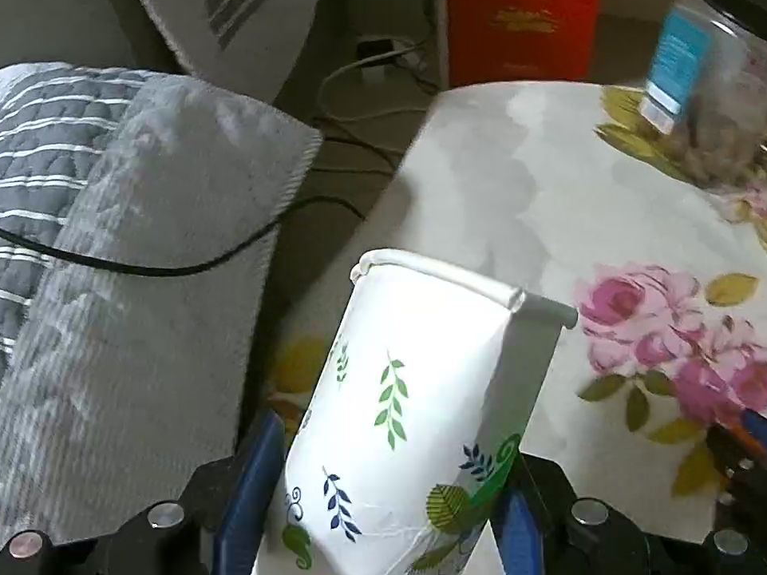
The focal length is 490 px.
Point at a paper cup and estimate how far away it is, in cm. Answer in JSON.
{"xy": [412, 428], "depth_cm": 8.0}
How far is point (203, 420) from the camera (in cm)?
21.5
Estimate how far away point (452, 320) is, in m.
0.078
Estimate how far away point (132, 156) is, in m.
0.221
